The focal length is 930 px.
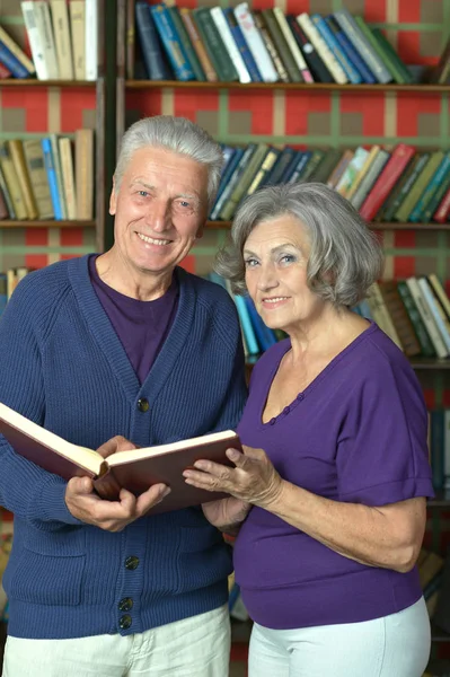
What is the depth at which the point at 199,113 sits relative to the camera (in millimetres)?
3865

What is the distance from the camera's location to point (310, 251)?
1.79 meters

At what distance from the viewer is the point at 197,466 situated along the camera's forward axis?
1474 millimetres

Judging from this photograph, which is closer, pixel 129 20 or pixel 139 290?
pixel 139 290

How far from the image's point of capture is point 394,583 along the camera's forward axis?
166cm

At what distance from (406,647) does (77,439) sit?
0.71 metres

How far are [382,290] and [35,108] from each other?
161 centimetres

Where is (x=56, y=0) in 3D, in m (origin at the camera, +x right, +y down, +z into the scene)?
(-0.64, -1.29, 3.55)

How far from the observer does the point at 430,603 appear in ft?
12.4

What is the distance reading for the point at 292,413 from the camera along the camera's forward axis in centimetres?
174

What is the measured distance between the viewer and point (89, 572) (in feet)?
5.62

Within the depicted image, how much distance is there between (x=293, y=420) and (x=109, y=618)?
49cm

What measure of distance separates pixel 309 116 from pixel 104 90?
89cm

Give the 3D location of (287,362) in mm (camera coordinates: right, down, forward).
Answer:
(129, 50, 1934)

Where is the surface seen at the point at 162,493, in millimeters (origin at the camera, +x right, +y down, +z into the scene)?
(-102, 255, 1528)

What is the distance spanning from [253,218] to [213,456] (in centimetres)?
59

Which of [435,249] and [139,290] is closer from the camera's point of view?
[139,290]

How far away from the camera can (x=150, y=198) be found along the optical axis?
6.03ft

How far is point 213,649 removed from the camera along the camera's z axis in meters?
1.83

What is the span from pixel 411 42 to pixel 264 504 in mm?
2863

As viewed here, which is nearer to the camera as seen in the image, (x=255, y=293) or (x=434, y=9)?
(x=255, y=293)
